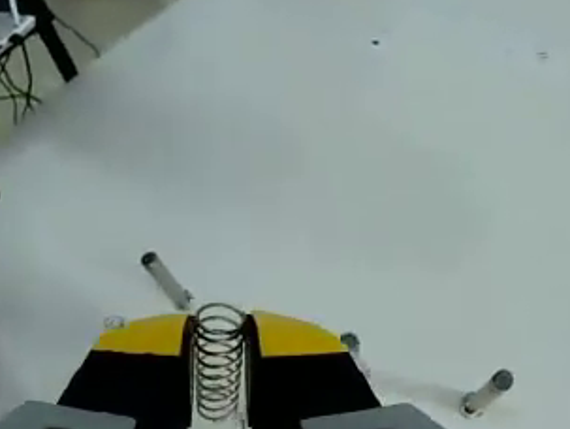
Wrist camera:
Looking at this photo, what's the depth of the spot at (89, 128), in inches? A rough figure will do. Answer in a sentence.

The camera is separated from the spot at (89, 128) by 19 inches.

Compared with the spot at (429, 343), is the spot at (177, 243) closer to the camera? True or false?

false

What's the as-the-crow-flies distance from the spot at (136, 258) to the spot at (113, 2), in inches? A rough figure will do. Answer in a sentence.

Going straight from the spot at (136, 258) to the spot at (113, 2) covers 184 inches.

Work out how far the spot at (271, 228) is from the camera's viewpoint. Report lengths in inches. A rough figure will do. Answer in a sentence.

From where the picture was taken, the spot at (271, 228) is about 13 inches away.

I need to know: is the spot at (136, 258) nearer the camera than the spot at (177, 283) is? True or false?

false

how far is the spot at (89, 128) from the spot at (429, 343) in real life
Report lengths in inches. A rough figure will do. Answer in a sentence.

The distance separating the spot at (429, 343) and the spot at (89, 128) is roughly 19 inches.

